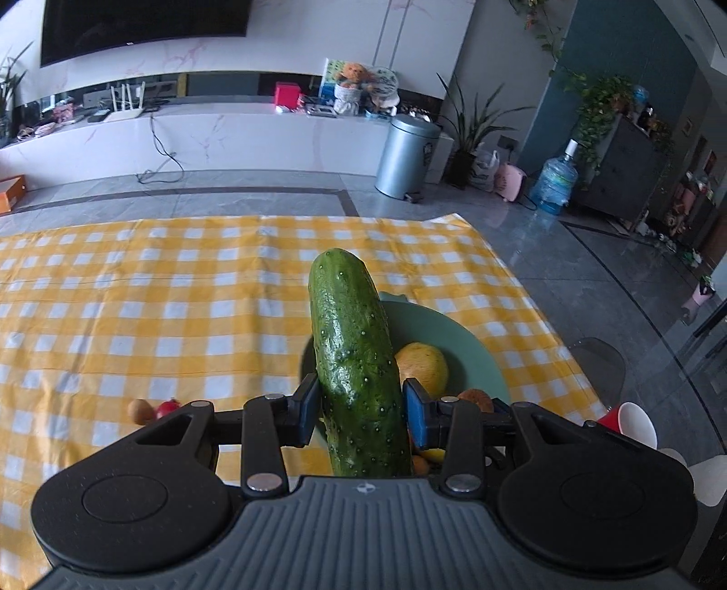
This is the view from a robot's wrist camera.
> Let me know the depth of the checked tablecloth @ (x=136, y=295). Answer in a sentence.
From the viewpoint of this photo, the checked tablecloth @ (x=136, y=295) is 37.0 centimetres away.
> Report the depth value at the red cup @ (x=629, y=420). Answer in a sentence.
The distance from the camera to the red cup @ (x=629, y=420) is 30.0 centimetres.
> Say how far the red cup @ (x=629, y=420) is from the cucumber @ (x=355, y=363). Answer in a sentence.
Measured in 3D, the distance from the red cup @ (x=629, y=420) to the cucumber @ (x=355, y=363) is 38.5 centimetres.
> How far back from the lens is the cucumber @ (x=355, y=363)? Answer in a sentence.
The cucumber @ (x=355, y=363) lies at roughly 13.2 centimetres from the camera.
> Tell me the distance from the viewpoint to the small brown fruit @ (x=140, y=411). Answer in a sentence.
The distance between the lens and the small brown fruit @ (x=140, y=411) is 25.4 centimetres.
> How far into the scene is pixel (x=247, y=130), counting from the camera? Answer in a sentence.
Looking through the camera, pixel (x=247, y=130) is about 141.2 centimetres away.
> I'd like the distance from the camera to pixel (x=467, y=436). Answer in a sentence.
The depth of pixel (x=467, y=436) is 7.7 centimetres.
